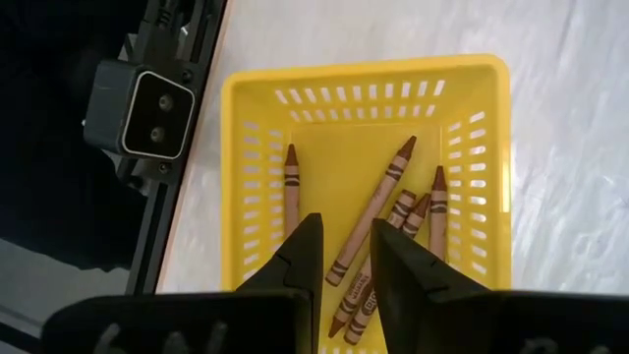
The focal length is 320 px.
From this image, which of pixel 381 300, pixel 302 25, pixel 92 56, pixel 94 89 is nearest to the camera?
pixel 381 300

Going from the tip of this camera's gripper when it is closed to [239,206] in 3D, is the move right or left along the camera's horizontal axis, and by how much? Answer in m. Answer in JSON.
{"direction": "left", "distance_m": 0.047}

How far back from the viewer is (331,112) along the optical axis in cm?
16.7

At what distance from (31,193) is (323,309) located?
9.05 inches

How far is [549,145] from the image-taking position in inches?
6.55

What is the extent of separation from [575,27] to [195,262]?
253mm

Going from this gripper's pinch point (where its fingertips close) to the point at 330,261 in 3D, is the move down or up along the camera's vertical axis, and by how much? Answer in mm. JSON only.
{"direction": "down", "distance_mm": 28}

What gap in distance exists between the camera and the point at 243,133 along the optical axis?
0.487ft

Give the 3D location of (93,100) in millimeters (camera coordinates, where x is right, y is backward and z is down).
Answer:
(-112, -155, -39)

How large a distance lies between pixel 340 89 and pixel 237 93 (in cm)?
4.6

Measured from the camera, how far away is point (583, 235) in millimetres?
163

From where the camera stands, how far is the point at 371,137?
17.9 cm

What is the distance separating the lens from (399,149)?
17.6cm

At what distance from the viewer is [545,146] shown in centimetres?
16.7

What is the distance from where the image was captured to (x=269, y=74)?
5.38 inches

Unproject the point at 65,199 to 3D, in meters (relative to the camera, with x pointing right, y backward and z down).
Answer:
(-0.188, -0.231, 0.015)

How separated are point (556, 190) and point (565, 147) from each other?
0.023m

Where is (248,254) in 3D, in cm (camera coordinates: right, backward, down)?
(-3.4, -14.9, 3.5)

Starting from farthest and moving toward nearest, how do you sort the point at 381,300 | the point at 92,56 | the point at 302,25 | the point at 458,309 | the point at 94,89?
the point at 92,56 > the point at 302,25 > the point at 94,89 > the point at 381,300 > the point at 458,309

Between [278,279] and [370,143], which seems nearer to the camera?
[278,279]

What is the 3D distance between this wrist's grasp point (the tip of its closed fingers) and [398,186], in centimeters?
7.5

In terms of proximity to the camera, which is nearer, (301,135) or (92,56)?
(301,135)

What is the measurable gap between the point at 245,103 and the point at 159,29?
75 mm

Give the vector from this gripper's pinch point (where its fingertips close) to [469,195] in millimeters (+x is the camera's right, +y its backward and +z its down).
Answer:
(55, -33, -11)

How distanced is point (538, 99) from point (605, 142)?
0.039 m

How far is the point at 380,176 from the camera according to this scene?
7.01 inches
